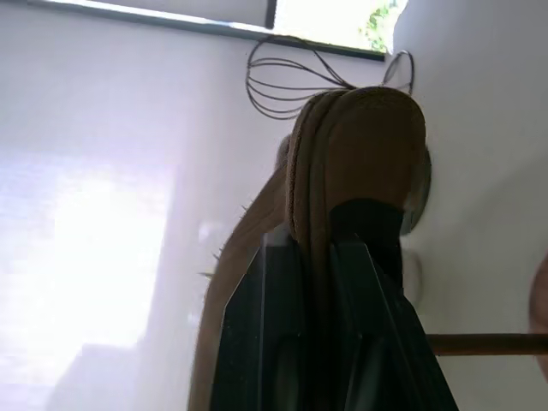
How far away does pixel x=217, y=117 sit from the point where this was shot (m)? Depth: 0.801 meters.
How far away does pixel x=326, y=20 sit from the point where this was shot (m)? Depth: 0.886 meters.
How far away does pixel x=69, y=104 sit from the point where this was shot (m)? Depth: 0.805 meters.
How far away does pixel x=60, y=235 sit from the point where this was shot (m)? Depth: 0.747 meters.
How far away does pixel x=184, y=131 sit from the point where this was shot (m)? Depth: 0.794 meters.
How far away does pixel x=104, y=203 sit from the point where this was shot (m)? Depth: 0.766 meters.
